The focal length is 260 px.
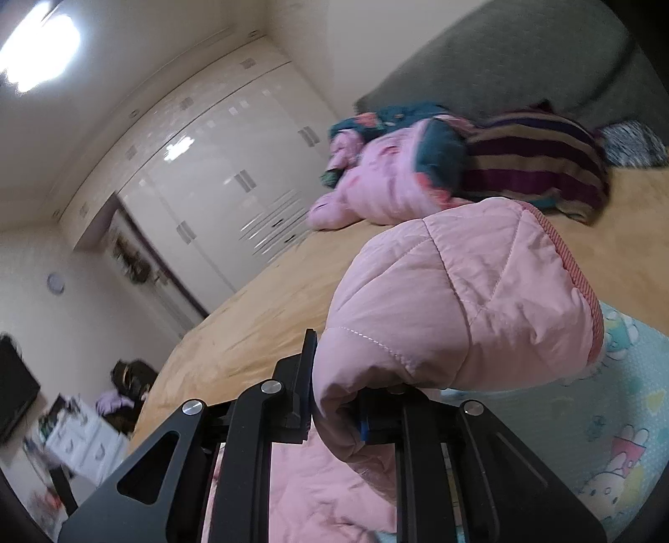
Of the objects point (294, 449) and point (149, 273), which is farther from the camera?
point (149, 273)

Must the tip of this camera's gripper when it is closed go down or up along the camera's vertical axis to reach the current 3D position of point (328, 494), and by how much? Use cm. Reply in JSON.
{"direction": "down", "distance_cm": 21.4}

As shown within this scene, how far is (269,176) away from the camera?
2.387 meters

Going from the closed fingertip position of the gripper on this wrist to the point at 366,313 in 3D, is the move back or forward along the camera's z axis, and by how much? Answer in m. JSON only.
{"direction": "back", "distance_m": 0.042}

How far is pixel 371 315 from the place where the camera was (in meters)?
0.085

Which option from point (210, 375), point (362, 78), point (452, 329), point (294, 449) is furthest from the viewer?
point (362, 78)

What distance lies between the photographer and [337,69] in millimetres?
1703

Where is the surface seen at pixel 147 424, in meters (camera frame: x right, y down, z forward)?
(-0.794, 0.644, 0.737)

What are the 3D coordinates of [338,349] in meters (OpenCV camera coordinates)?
(0.002, 0.024, 0.079)

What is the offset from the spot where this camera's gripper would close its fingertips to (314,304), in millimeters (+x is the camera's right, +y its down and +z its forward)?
(-57, 55, 640)

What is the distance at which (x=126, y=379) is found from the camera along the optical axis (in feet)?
5.246

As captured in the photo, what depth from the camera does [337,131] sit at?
121.2 cm

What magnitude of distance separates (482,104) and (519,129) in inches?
22.75

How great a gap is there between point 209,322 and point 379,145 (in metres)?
1.426

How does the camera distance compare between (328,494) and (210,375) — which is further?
(210,375)

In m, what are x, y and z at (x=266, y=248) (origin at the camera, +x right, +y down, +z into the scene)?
(-0.682, -0.264, 2.561)

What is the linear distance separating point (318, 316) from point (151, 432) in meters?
0.837

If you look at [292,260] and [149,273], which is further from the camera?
[149,273]

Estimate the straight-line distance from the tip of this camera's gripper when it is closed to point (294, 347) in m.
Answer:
0.522

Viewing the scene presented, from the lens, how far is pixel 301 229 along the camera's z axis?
260.8 centimetres

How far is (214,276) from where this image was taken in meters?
2.482

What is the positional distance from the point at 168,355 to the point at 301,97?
136.80 inches

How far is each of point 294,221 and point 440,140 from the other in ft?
7.275

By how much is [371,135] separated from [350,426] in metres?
1.263

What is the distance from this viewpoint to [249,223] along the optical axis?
245.7cm

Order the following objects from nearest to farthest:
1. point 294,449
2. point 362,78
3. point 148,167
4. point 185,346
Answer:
point 294,449 → point 185,346 → point 362,78 → point 148,167

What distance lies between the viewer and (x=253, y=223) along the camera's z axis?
8.093 feet
